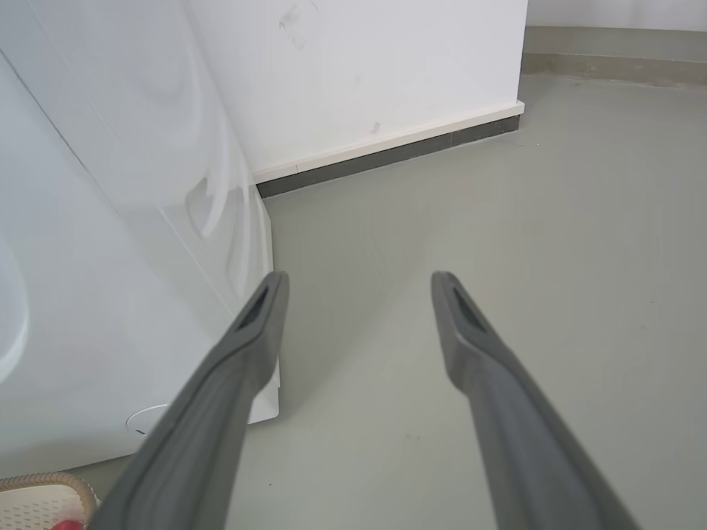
Any idea how far pixel 250,236 is from pixel 546,194 in cm?
61.6 cm.
Tell me which of pixel 51,21 and pixel 264,23 sits nearer to the lens.
Pixel 51,21.
how far past pixel 158,300 is pixel 250,236, depth-wise
(in cm)
32.6 cm.
Distance of pixel 264,23 relative to pixel 250,322 in cm?
78.9 cm.
Depth reading at pixel 312,367 in cm?
59.0 cm.
whats closer to the camera pixel 546,194 or pixel 250,322
Pixel 250,322.
